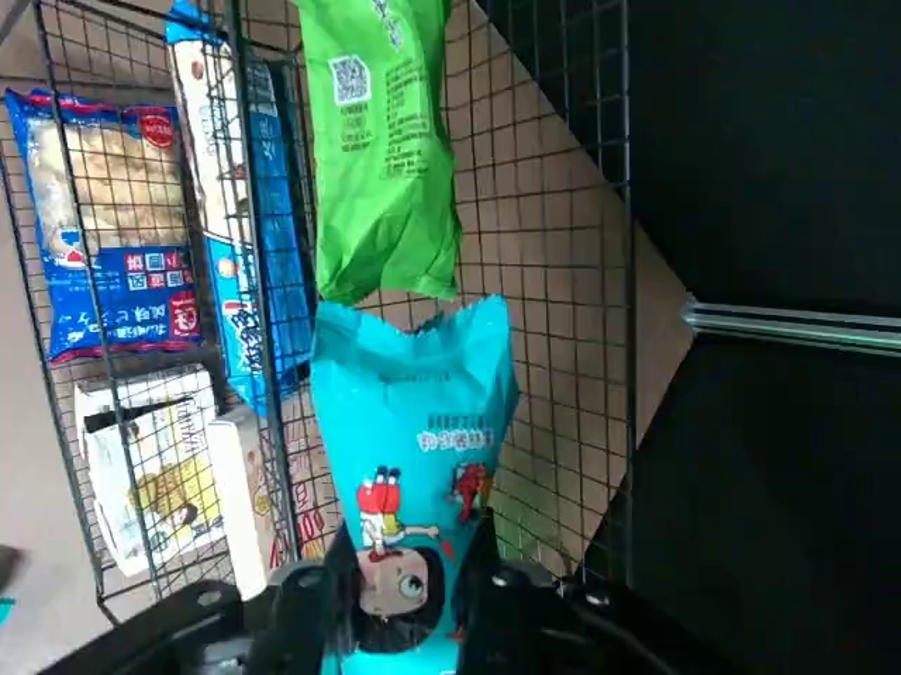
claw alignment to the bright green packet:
Left 1.4 cm, up 11.6 cm
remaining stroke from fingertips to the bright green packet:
3.5 cm
